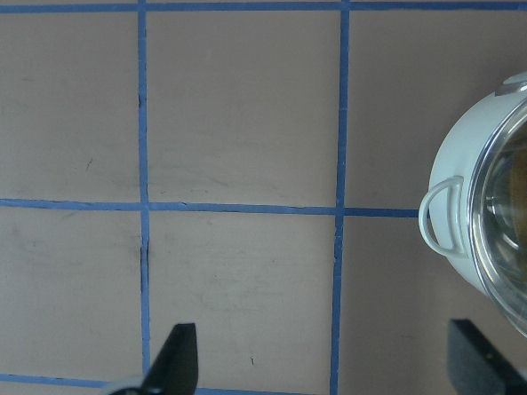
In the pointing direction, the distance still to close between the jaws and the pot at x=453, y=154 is 246 millimeters.
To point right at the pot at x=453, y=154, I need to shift 150 millimeters to the right and 60 millimeters up.
